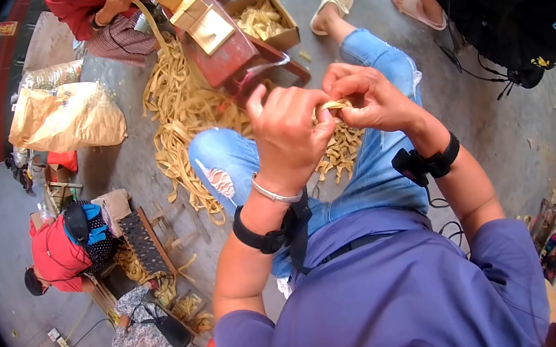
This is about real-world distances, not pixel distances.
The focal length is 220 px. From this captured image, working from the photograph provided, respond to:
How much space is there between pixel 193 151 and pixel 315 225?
27.7 centimetres

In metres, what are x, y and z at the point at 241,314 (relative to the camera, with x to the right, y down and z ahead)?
(-0.049, 0.185, 0.235)

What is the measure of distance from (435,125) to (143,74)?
1314 millimetres

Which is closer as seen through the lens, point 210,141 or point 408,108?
point 408,108

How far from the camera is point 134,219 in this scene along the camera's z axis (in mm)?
789

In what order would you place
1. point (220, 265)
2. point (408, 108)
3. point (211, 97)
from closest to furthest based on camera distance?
point (408, 108) < point (220, 265) < point (211, 97)

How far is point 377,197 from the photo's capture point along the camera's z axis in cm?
37.8

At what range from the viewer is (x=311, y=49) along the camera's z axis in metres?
0.720

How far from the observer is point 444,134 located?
21.1cm

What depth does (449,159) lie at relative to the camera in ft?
0.706

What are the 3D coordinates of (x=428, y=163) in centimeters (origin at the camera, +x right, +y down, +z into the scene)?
(20.0, -1.3, 23.5)

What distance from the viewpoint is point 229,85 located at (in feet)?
1.866

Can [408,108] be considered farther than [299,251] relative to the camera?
No

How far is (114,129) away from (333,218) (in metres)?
1.296

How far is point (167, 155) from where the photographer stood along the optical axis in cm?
94.6

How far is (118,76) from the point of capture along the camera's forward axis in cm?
106.8

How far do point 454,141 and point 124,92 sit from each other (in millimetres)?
1540

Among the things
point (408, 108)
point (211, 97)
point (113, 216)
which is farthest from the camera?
point (113, 216)

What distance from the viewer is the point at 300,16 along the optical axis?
0.705 metres

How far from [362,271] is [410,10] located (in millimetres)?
942

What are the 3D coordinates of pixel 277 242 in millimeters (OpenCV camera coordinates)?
(-1, 86, 259)

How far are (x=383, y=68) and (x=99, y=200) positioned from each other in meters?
1.470

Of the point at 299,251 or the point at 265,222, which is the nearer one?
the point at 265,222
